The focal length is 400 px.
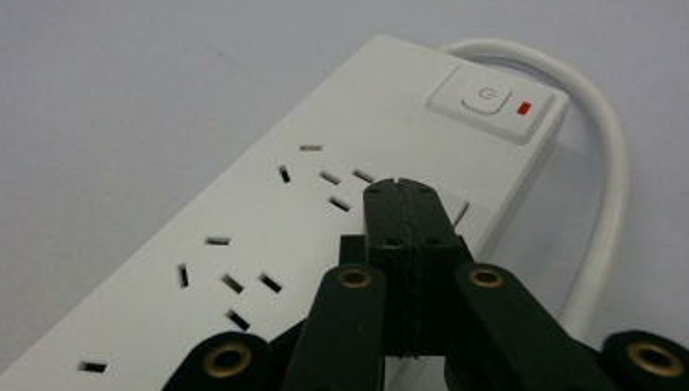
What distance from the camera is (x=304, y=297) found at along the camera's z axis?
10.8cm

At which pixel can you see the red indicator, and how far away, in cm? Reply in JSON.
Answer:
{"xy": [524, 109], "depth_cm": 13.3}

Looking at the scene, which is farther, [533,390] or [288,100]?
[288,100]

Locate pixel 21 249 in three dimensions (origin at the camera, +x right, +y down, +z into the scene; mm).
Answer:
(-126, 21, 162)

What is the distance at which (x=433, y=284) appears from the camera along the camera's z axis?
7.6cm

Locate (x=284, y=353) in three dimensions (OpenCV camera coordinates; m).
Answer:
(-0.009, 0.025, 0.065)

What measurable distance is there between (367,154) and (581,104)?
102 millimetres

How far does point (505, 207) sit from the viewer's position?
0.12 m

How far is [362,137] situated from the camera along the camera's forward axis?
139mm

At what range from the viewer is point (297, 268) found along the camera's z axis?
113 millimetres

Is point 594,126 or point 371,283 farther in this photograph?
point 594,126

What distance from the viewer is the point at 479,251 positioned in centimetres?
10.3

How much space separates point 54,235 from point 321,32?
0.526ft

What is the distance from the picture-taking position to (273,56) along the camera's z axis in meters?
0.22

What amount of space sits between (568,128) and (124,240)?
0.18 meters

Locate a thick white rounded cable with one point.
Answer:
[607,198]

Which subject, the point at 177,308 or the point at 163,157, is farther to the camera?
the point at 163,157

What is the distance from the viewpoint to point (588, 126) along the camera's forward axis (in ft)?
0.52

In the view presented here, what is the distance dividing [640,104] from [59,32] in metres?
0.33
